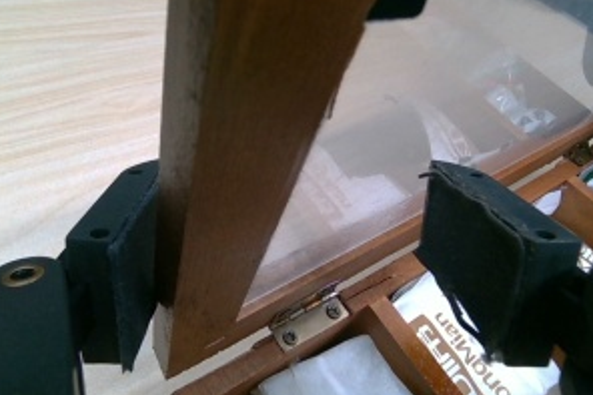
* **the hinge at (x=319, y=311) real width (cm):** 1
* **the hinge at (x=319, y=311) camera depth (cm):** 13
